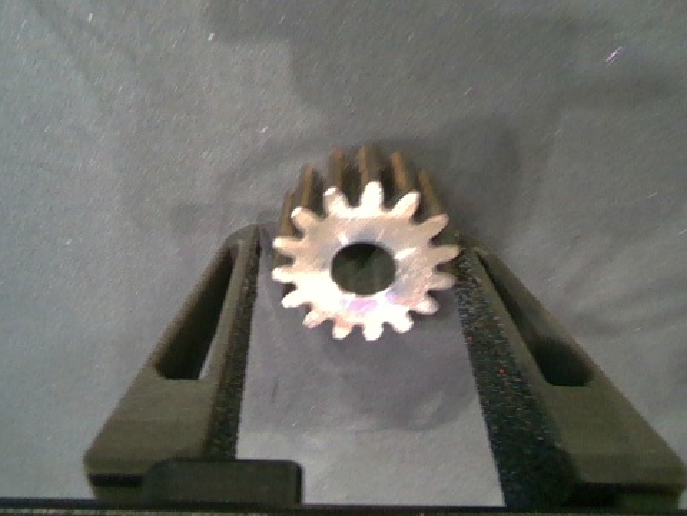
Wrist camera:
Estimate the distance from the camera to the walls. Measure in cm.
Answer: can't see any walls
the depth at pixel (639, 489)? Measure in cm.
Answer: 6.6
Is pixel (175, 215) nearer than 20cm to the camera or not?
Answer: yes
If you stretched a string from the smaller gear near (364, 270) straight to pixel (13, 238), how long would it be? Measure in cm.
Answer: 10.1
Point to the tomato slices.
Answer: no tomato slices in view
